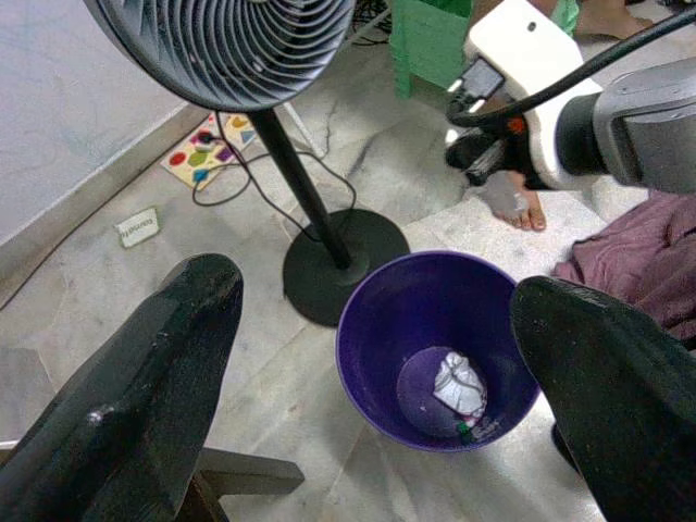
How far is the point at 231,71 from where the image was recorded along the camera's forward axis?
0.42m

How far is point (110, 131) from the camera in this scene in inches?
45.42

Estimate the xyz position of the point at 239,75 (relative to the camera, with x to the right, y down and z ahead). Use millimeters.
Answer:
(-109, -178, 429)

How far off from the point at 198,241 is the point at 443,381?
667 mm

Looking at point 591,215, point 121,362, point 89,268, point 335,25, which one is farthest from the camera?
point 89,268

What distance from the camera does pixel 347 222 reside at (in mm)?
997

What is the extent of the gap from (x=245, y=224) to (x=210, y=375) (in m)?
1.03

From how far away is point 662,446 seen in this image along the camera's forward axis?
0.06 metres

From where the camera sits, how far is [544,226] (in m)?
0.93

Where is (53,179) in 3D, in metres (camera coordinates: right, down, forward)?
(-0.758, -0.203, 1.125)

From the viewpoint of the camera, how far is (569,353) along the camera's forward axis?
0.08 meters

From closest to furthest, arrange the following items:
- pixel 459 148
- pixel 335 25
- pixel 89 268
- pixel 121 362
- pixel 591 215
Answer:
pixel 121 362
pixel 459 148
pixel 335 25
pixel 591 215
pixel 89 268

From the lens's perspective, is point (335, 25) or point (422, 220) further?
point (422, 220)

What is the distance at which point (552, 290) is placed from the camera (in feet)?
0.29

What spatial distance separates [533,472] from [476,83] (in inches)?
27.83

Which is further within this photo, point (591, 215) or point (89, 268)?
point (89, 268)

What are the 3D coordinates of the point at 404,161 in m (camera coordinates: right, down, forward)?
(0.124, -0.236, 1.069)

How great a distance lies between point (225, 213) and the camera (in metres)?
1.11

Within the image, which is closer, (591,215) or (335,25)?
(335,25)

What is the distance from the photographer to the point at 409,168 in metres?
1.06

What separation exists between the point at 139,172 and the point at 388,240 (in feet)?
2.48

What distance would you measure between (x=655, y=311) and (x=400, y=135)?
68.1 cm
